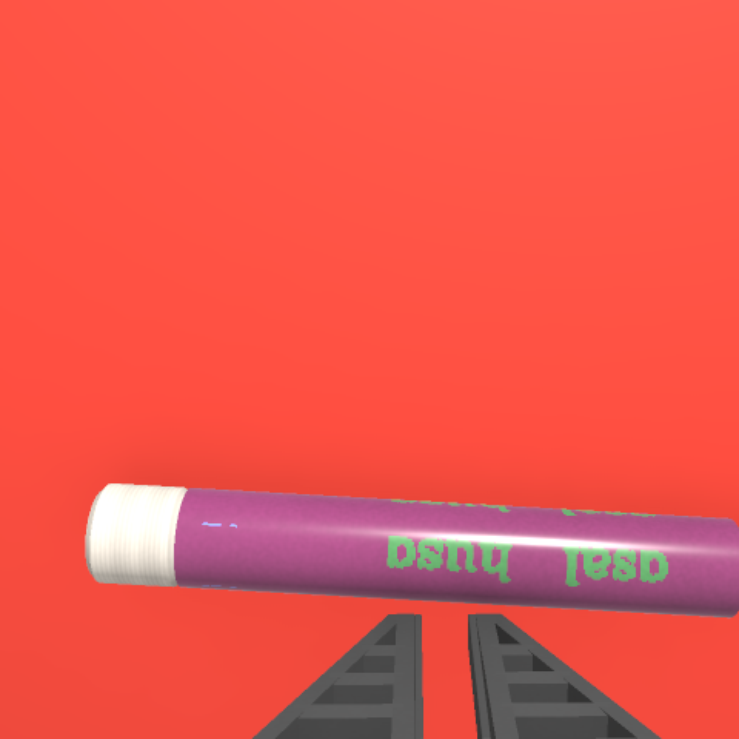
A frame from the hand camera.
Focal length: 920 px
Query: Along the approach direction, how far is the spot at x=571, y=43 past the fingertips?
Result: 1.3 centimetres
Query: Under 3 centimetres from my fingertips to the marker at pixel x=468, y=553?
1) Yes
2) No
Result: 1)
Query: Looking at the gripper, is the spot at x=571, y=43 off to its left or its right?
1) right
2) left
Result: 1)
